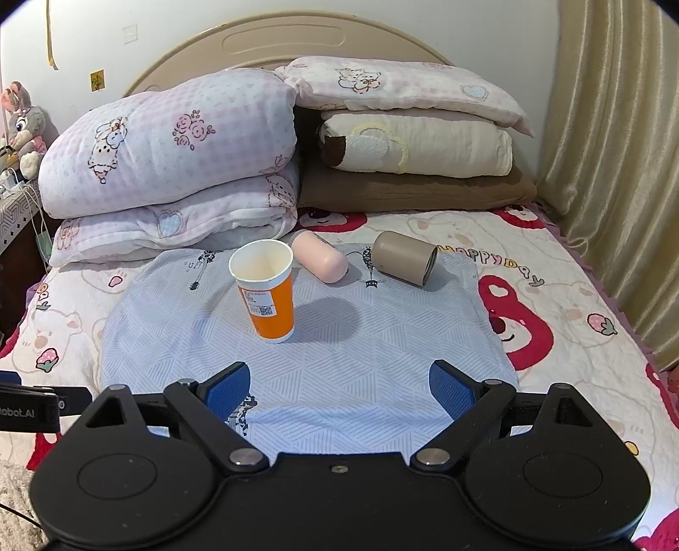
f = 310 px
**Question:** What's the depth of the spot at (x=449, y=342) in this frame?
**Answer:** About 0.463 metres.

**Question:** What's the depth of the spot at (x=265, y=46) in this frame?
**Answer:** About 0.777 metres.

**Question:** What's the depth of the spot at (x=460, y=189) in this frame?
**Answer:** About 0.737 metres.

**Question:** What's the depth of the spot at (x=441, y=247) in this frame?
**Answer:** About 0.673 metres.

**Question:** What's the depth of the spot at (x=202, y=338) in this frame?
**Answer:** About 0.466 metres.

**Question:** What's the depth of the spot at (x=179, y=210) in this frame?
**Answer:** About 0.601 metres.

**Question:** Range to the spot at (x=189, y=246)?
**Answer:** About 0.635 metres.

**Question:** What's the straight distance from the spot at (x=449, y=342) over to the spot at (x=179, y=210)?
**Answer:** About 0.588 metres.

